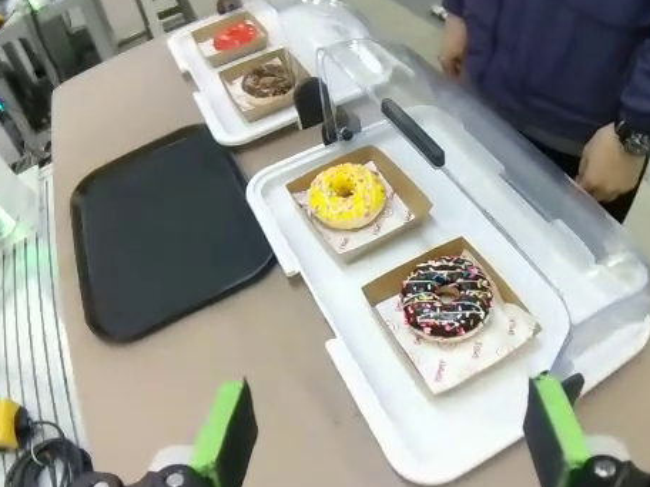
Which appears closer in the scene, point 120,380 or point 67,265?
point 120,380

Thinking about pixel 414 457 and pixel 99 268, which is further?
pixel 99 268

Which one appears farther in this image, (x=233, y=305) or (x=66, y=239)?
(x=66, y=239)

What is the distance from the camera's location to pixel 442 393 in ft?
1.514

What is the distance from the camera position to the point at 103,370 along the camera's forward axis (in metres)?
0.591

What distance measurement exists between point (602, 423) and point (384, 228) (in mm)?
319

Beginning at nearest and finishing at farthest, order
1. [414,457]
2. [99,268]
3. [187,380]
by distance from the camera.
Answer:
1. [414,457]
2. [187,380]
3. [99,268]

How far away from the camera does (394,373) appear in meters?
0.490

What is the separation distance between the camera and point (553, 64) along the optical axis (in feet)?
2.017

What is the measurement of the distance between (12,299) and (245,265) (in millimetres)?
594

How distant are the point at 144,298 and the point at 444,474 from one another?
0.430 m

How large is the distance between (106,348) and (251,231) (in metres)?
0.241

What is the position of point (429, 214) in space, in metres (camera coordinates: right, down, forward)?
(0.123, -0.034, 0.602)

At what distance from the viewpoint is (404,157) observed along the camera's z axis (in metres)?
0.670

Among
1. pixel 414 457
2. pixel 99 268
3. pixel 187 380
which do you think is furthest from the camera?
pixel 99 268

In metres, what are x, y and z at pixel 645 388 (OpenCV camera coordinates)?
(0.295, 0.137, 0.407)

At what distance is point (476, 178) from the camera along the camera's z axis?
0.606m

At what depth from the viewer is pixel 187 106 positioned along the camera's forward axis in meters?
0.912

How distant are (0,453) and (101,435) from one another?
0.312 meters

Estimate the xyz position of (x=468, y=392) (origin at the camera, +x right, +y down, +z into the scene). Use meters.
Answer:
(0.131, 0.138, 0.454)

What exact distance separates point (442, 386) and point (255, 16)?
893 mm

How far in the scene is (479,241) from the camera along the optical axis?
55.6 cm

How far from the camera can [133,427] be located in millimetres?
532
